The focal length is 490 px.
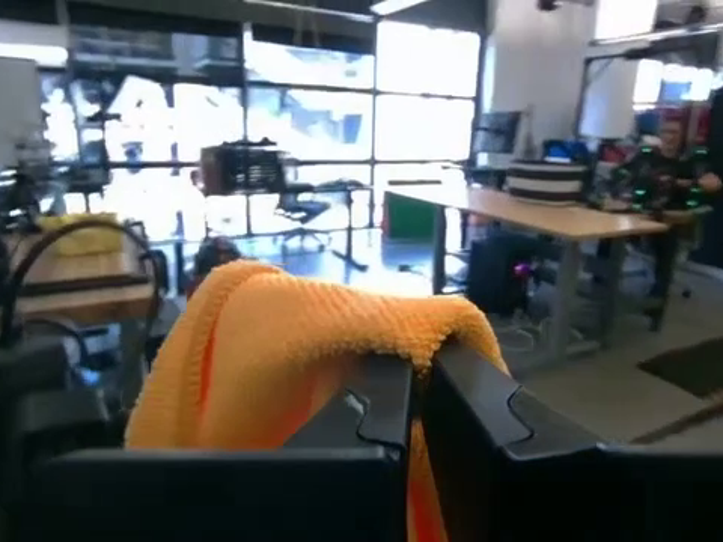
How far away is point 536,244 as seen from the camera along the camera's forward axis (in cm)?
367.8

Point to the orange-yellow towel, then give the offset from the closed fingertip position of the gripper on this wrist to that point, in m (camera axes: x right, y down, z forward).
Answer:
(416, 339), offset (-0.003, -0.006, -0.017)

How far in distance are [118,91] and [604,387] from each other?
4.284m

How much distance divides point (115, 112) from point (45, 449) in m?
4.556

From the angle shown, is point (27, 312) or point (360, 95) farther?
point (360, 95)

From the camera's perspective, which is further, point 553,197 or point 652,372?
point 553,197

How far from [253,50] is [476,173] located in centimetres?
238.4

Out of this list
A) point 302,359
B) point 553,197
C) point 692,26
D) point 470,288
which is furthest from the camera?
point 692,26

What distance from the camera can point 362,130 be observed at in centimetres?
511.9

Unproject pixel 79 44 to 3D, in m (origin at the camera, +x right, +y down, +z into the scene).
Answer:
(-2.289, -1.839, 4.018)

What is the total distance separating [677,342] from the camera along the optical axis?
10.490ft

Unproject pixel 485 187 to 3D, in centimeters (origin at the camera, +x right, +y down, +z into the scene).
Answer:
(103.1, -69.3, 405.8)

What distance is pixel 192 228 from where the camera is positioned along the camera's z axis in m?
4.237

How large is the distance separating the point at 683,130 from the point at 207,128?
3936 mm

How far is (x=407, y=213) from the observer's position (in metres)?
5.444

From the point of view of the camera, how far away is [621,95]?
4.150m

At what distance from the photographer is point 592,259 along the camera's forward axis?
10.749 ft

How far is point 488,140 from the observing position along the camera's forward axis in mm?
4578
